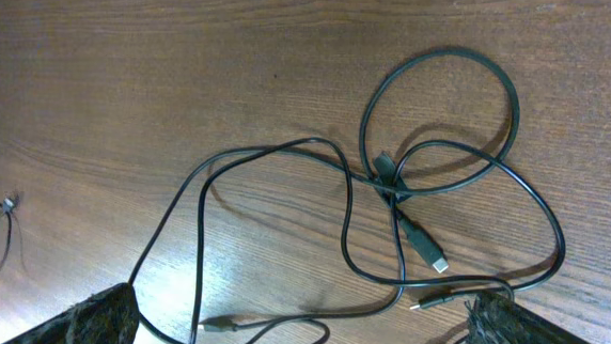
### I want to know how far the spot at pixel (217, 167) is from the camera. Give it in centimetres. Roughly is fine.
About 32 centimetres.

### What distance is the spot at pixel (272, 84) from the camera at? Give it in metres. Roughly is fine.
About 0.28 metres.

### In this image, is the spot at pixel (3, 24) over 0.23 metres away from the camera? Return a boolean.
True

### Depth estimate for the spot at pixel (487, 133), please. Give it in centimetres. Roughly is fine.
About 21 centimetres.

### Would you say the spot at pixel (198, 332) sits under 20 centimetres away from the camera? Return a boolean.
False

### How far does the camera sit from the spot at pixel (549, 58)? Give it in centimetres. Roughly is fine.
About 19 centimetres.

